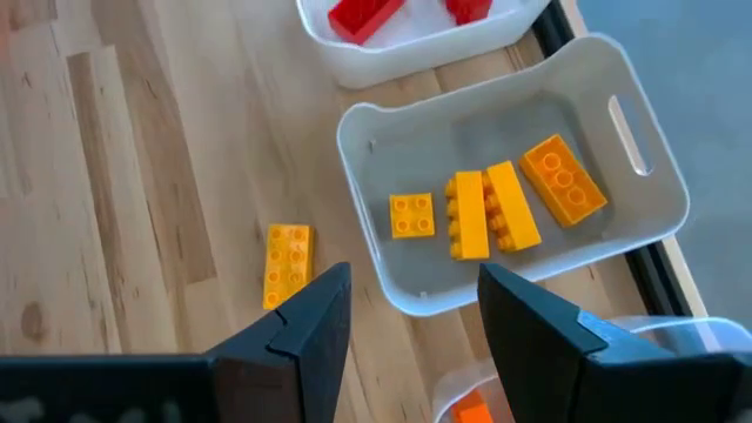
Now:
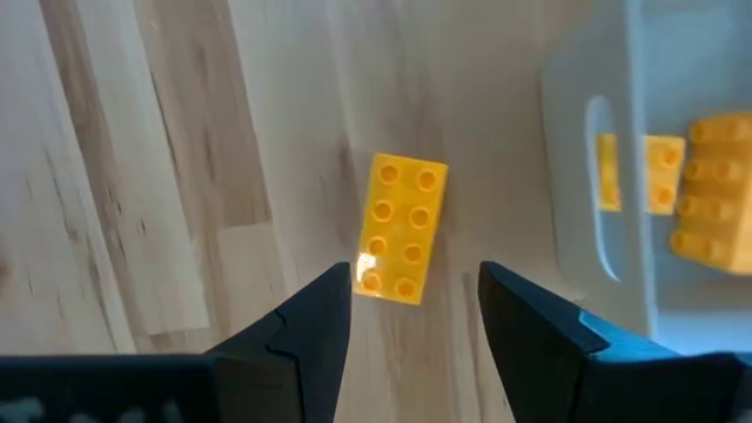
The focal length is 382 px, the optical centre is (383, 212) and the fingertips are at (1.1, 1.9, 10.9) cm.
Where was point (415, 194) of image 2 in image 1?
[292, 243]
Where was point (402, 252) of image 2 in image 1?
[289, 277]
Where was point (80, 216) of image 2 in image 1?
[98, 291]
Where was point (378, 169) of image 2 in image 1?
[271, 233]
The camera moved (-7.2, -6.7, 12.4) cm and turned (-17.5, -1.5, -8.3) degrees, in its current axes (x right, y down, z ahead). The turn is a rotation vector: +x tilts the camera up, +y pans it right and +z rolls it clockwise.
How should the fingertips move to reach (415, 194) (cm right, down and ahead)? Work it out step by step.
In image 1: (292, 243)
Lens distortion: small
Corrected for the turn = (292, 243) rotated by (17.5, 1.5, 8.3) degrees = (305, 112)
Disparity in x = 305 - 415 = -110 px
Pixels from centre = 305 - 383 = -78 px
Depth = (focal length · move right - pixels from centre · move ahead) / disparity = (382 · (-7.2) - (-78) · 12.4) / (-110) = (-2750.4 - (-967.2)) / (-110) = -1783.2 / (-110) = 16.2 cm
Right of the camera = (x - centre x) · depth / focal length = (415 - 383) · 16.2 / 382 = 1.4 cm
Down from the camera = (y - centre y) · depth / focal length = (194 - 212) · 16.2 / 382 = -0.8 cm
From the fingertips = (right, down, depth) - fingertips = (1.4, -0.8, 16.2) - (1.1, 1.9, 10.9) = (0.3, -2.7, 5.3) cm
Between the fingers? no
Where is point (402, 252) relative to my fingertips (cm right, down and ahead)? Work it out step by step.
In image 1: (289, 277)
Lens distortion: small
Corrected for the turn = (289, 277) rotated by (17.5, 1.5, 8.3) degrees = (300, 146)
Disparity in y = 146 - 252 = -106 px
Pixels from centre = 146 - 212 = -66 px
Depth = (focal length · move down - pixels from centre · move ahead) / disparity = (382 · (-6.7) - (-66) · 12.4) / (-106) = (-2559.4 - (-818.4)) / (-106) = -1741 / (-106) = 16.4 cm
Right of the camera = (x - centre x) · depth / focal length = (402 - 383) · 16.4 / 382 = 0.8 cm
Down from the camera = (y - centre y) · depth / focal length = (252 - 212) · 16.4 / 382 = 1.7 cm
From the fingertips = (right, down, depth) - fingertips = (0.8, 1.7, 16.4) - (1.1, 1.9, 10.9) = (-0.3, -0.2, 5.5) cm
Between the fingers? no
